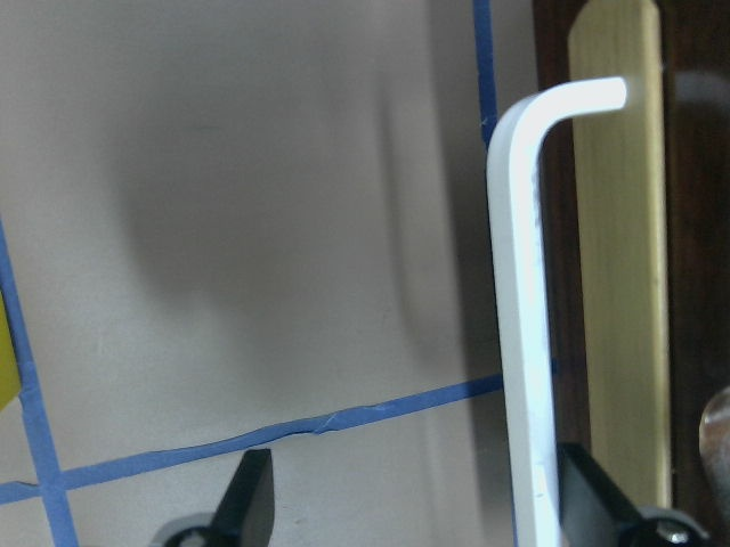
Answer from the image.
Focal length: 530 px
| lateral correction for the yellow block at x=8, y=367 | 17 centimeters left |
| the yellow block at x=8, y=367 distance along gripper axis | 7 centimeters |
